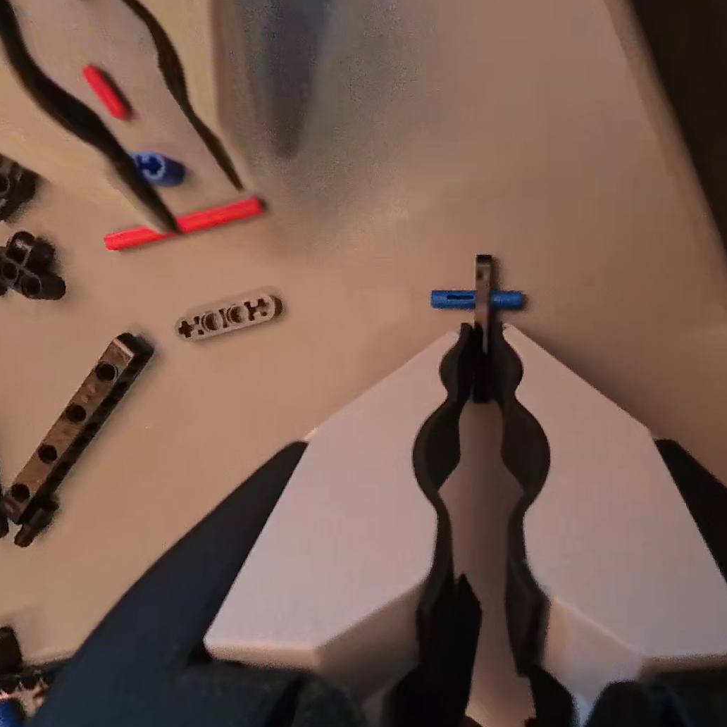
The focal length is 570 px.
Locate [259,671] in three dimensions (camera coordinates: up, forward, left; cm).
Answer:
(-3.4, 6.5, 1.1)

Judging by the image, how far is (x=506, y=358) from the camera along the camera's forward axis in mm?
116

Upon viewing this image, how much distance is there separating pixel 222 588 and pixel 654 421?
0.372ft

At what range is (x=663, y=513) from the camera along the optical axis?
0.238ft

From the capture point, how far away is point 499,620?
155 mm

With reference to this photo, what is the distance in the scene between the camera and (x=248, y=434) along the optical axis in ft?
0.580

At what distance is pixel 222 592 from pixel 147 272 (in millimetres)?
129

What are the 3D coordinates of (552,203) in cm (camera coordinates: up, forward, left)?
(4.1, 14.2, -5.0)

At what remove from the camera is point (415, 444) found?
0.094 metres

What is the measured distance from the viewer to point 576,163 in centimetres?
14.0

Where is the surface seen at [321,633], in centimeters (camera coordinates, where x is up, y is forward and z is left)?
(-3.1, 6.6, 0.4)

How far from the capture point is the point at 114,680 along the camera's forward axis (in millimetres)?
66

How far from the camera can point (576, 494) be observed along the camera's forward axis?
78mm

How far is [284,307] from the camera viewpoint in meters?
0.170
